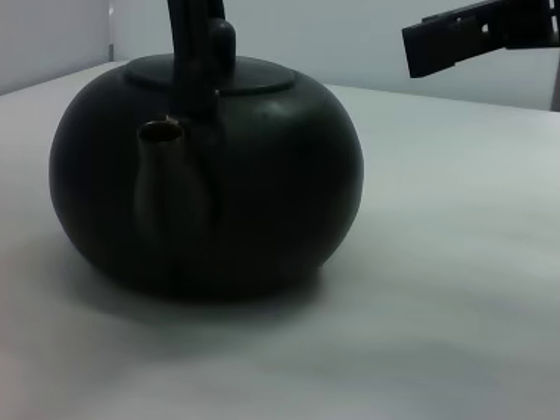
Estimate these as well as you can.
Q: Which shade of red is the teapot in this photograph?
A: The teapot is not red; it is black.
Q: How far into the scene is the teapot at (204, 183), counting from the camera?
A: 30.6 cm.
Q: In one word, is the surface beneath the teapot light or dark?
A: Light
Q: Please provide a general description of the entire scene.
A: A rounded black teapot with a short spout and an upright handle stands on a pale, smooth surface. A dark mechanical part, apparently belonging to a gripper, extends into view at the upper right, and light-coloured panels are visible in the background.
